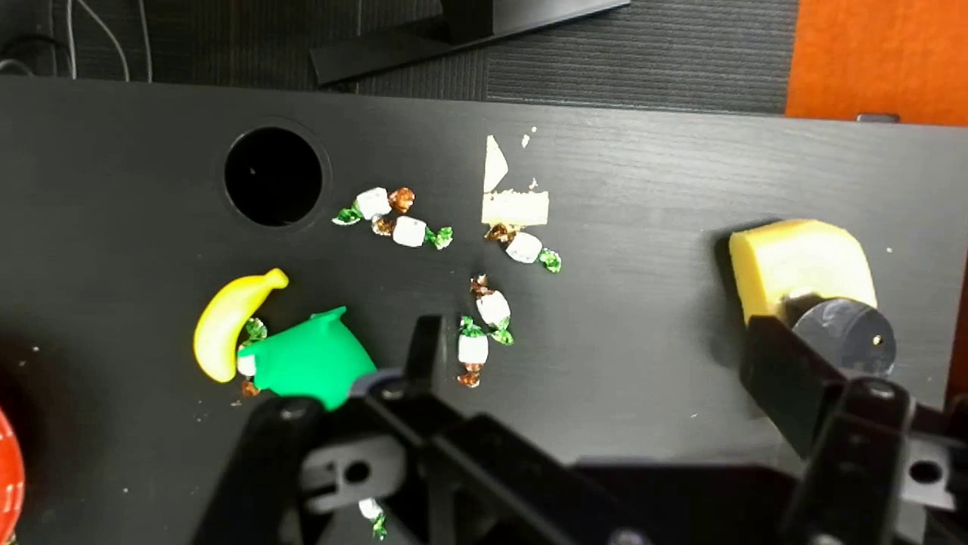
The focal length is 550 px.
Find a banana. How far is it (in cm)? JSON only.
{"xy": [228, 328], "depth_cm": 41.3}
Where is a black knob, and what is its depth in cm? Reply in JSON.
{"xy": [845, 335], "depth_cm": 35.3}
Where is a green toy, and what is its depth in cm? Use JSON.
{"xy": [308, 362], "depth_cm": 38.0}
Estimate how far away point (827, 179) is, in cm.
42.0
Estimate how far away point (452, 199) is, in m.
0.421
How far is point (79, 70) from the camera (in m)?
1.156
